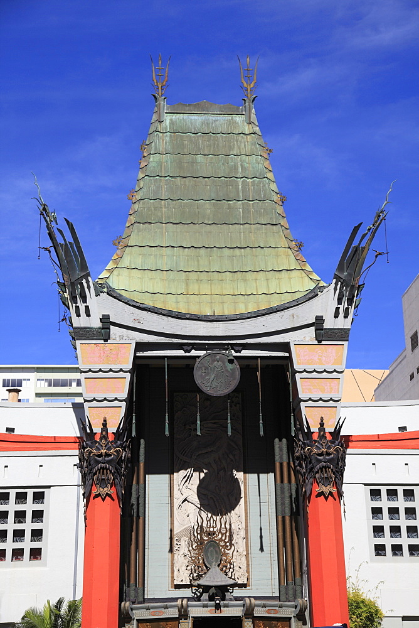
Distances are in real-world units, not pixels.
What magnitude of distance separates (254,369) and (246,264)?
13.8 feet

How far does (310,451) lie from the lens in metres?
28.2

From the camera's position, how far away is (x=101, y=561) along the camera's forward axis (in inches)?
1034

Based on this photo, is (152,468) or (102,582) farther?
(152,468)

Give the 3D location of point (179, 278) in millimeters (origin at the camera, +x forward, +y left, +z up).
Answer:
(31094, 1177, 1400)

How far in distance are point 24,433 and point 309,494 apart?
38.5ft

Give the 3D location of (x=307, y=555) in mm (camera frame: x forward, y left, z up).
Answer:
(27938, -3485, -8562)

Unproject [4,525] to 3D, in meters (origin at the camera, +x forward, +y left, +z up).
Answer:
(29.05, 7.58, -7.79)

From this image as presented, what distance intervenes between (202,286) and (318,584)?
1184cm

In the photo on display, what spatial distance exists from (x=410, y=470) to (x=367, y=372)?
1814 inches

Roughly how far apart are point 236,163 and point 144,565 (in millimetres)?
16915

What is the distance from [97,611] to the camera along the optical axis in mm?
25797

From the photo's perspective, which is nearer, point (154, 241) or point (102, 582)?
point (102, 582)

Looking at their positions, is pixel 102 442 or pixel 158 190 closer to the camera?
pixel 102 442

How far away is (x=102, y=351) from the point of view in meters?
28.7

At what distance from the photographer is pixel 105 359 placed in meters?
28.7

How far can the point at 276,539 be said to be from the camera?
29.8m

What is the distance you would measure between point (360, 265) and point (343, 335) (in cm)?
277

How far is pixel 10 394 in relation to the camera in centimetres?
3962

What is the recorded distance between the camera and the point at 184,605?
2747 centimetres

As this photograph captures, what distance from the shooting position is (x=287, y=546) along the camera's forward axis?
95.4ft
